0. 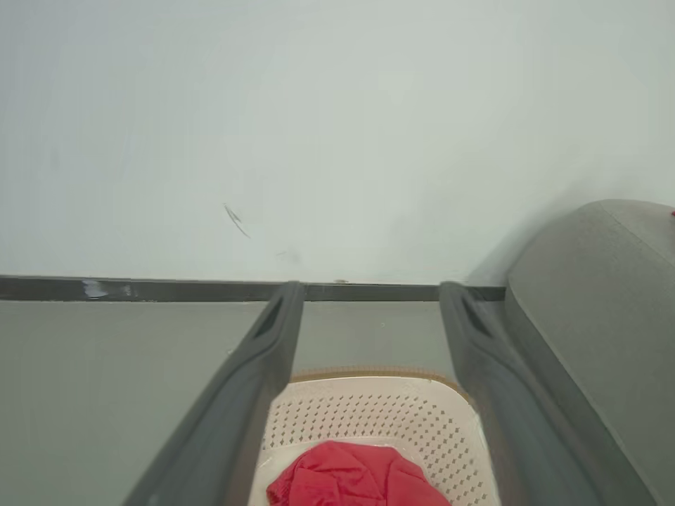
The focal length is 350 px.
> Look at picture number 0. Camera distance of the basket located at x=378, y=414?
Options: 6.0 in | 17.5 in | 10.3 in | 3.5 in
17.5 in
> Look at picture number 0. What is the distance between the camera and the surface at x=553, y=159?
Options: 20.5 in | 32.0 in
20.5 in
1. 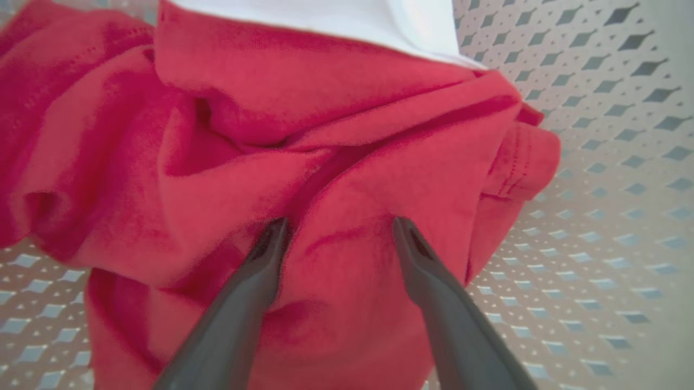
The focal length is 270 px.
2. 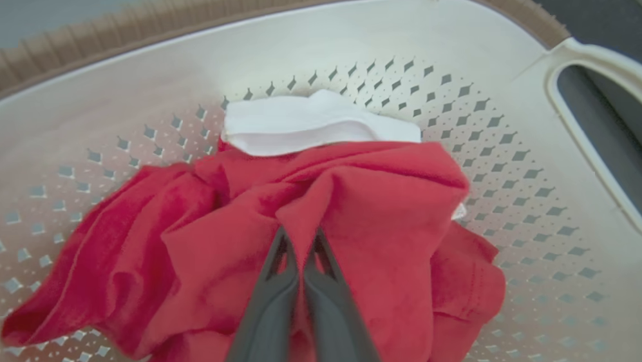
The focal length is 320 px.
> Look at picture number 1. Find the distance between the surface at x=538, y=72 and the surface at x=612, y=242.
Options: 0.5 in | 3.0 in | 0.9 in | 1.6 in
3.0 in
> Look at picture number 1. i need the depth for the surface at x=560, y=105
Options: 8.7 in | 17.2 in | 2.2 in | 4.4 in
4.4 in
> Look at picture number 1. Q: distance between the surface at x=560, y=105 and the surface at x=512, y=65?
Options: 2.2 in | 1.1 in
1.1 in
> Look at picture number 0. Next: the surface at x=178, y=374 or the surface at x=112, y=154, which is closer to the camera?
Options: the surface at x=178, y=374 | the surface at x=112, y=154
the surface at x=112, y=154
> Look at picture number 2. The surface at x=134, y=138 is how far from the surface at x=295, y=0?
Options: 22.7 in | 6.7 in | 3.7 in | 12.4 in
3.7 in
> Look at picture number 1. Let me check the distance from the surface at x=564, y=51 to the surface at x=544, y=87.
0.6 in
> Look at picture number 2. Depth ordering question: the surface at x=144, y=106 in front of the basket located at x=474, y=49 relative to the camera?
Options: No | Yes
Yes
